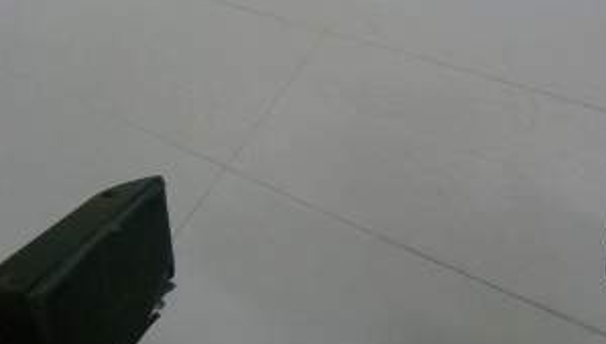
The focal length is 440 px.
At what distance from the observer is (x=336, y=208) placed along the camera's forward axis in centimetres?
18.2

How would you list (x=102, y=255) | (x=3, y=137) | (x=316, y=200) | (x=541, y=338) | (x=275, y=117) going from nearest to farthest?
(x=102, y=255)
(x=541, y=338)
(x=316, y=200)
(x=275, y=117)
(x=3, y=137)

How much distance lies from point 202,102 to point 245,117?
0.084 feet

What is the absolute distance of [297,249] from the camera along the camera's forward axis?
0.18m

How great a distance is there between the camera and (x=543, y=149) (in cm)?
17.5

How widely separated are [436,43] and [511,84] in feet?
0.14

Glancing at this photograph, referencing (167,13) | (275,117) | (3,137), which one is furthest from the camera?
(167,13)

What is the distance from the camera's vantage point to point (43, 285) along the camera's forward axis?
0.06 meters

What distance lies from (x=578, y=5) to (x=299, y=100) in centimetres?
15.1

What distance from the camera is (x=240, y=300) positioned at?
6.70 inches

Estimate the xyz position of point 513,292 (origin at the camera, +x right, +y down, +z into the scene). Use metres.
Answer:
(0.074, 0.043, 0.150)

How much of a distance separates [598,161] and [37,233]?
0.24 m

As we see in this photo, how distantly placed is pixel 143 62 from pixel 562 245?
22.3 cm

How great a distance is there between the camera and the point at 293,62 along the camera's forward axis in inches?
8.96

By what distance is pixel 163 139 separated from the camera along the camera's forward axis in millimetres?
218

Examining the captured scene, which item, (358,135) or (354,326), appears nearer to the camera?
(354,326)

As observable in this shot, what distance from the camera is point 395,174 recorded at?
184 millimetres

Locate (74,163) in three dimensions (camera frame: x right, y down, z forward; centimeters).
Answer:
(-10.8, -0.4, 22.1)

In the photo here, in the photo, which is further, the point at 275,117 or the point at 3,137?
the point at 3,137

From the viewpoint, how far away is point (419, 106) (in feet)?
0.65

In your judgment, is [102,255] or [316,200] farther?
[316,200]

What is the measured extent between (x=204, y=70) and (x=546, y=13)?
0.18m

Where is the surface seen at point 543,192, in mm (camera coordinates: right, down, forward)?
(95, 8, 166)
